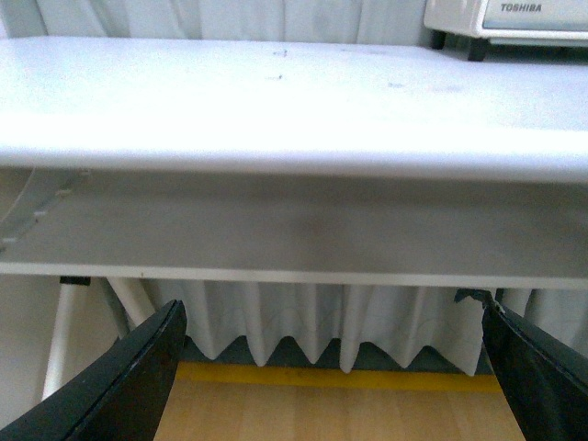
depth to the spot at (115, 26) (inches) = 23
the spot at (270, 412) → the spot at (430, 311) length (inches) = 17
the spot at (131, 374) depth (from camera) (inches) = 3
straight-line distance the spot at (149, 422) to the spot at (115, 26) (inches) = 27
